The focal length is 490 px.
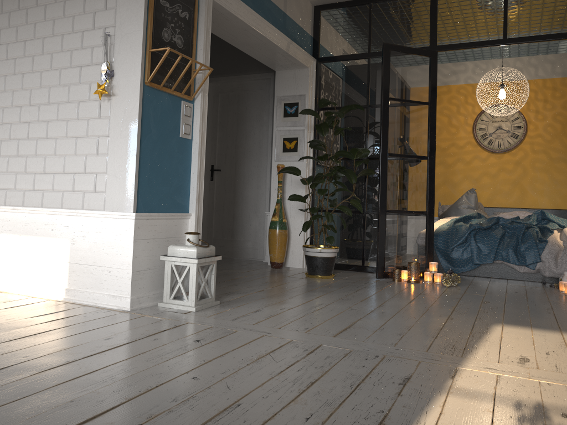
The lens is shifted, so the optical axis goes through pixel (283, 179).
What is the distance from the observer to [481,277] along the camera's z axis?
516 centimetres

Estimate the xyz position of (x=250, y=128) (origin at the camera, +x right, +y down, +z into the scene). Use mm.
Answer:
(-423, -644, 6190)

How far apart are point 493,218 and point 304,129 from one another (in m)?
2.29

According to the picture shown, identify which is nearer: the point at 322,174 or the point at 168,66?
the point at 168,66

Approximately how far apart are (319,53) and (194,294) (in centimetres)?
349

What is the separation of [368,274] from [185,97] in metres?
2.75

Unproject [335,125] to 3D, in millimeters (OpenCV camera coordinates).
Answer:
(528, -542, 4942)

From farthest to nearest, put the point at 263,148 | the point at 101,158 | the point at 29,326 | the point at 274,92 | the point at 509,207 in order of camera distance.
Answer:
the point at 509,207 > the point at 263,148 > the point at 274,92 > the point at 101,158 > the point at 29,326

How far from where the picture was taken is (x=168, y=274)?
3138 millimetres

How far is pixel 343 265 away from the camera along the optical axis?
5314 millimetres

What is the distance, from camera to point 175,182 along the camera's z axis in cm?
339

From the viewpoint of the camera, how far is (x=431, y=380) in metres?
1.95

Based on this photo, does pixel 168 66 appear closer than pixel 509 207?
Yes

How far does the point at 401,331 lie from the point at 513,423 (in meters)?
1.15

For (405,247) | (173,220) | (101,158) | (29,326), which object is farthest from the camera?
(405,247)

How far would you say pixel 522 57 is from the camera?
7131 mm

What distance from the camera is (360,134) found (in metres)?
5.34

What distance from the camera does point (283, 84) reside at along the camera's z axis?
561cm

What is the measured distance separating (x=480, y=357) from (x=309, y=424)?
3.78ft

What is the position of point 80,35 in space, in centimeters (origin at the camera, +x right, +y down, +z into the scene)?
(-137, -97, 330)

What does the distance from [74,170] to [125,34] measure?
95cm

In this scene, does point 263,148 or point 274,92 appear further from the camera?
point 263,148

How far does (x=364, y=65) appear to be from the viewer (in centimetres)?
537
